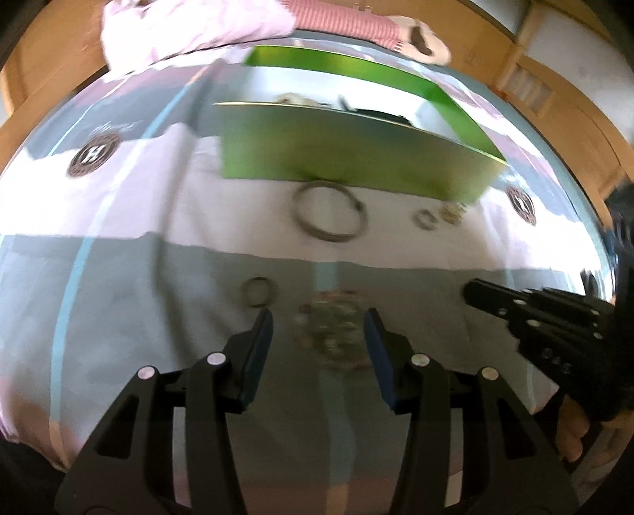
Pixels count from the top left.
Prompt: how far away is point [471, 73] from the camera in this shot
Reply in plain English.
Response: 40.1in, roughly.

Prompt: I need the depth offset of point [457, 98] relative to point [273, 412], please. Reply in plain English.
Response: Point [457, 98] is 16.2in farther back.

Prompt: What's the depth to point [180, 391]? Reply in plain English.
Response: 2.5in or so.

